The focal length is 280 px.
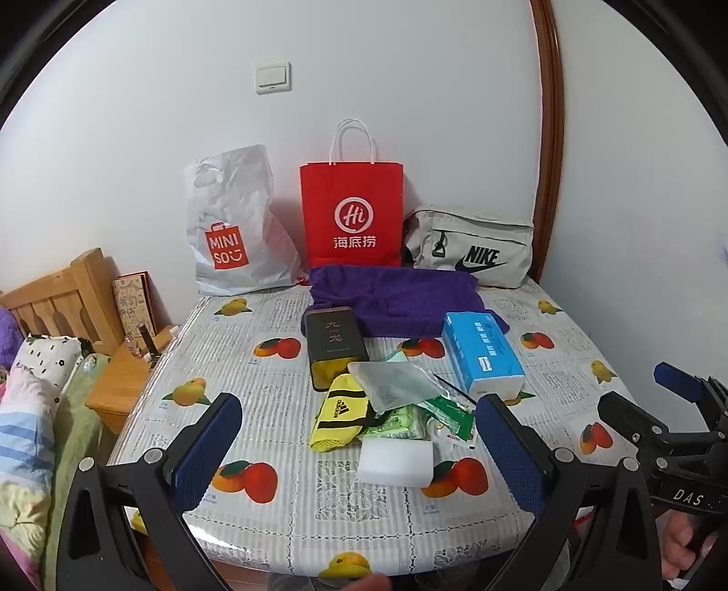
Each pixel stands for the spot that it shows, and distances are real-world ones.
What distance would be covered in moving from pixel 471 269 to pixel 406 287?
0.566 feet

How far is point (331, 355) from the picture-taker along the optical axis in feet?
1.202

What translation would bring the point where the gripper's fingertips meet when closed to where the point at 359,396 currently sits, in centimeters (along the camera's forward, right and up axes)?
(20.7, 0.1, -6.5)

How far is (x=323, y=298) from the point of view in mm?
533

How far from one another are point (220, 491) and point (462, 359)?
0.365 meters

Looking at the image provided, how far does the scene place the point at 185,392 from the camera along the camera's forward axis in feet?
1.217

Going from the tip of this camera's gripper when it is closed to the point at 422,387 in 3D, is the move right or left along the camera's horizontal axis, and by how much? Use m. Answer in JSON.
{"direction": "right", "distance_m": 0.079}

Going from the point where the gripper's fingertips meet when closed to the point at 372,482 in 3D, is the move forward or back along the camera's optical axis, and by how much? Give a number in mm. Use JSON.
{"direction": "forward", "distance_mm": 140}

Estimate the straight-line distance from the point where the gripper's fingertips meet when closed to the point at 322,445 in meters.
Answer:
0.209

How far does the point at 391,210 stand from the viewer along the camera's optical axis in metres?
0.606

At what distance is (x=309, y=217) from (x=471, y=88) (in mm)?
590

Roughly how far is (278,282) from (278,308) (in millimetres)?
76

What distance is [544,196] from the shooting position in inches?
26.84

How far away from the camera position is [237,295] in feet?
2.011

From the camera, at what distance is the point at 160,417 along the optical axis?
322 mm

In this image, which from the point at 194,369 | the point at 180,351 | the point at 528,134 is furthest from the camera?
the point at 528,134

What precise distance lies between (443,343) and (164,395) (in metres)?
0.487

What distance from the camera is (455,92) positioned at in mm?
541

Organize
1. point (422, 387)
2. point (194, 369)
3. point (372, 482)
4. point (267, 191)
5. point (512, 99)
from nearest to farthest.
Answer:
point (372, 482) → point (422, 387) → point (194, 369) → point (267, 191) → point (512, 99)

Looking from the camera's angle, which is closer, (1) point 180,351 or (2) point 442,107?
(1) point 180,351

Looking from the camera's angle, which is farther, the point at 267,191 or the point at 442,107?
the point at 442,107

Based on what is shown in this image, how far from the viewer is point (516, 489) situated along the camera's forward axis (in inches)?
2.70

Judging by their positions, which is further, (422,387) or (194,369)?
(194,369)

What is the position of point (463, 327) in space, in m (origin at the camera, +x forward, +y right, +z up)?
(0.426, 0.168, -0.018)

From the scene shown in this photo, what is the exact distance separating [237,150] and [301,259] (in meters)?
0.338

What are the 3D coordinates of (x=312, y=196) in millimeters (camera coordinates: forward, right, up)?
(571, -102, 263)

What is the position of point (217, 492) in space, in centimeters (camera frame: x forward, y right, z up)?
(24.8, -16.6, -20.6)
